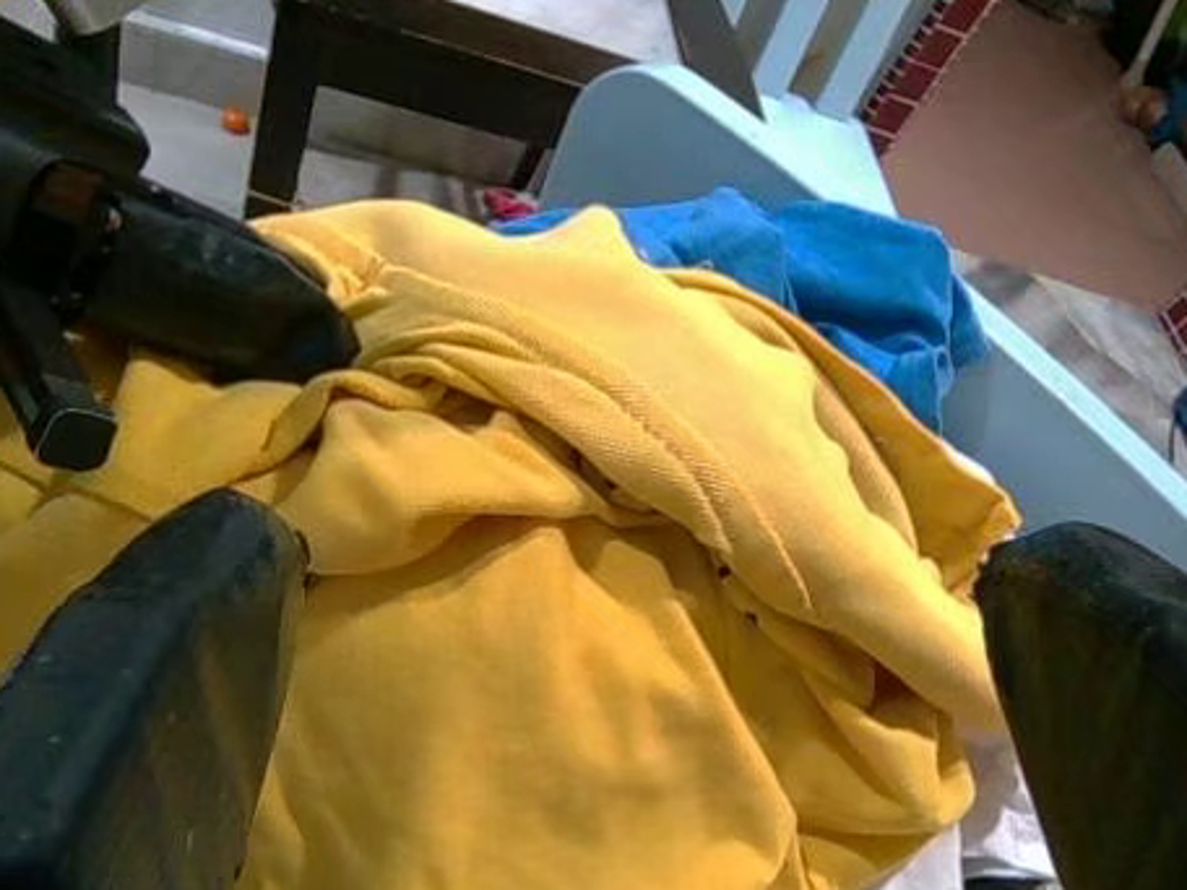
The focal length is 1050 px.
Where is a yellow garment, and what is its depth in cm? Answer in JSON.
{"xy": [639, 641], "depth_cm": 21.9}
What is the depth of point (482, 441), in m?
0.209
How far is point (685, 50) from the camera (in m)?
0.918
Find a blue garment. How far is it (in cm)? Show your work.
Position in the image: (865, 277)
Edges: (708, 197), (979, 356)
Size in pixels = √((979 - 708)² + (356 - 197)²) = 314 px
Physical size ≈ 12.4 cm
Depth = focal length · physical size / size in pixels = 1050 · 12.4 / 314 = 41.5 cm
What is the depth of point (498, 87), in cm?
81.8
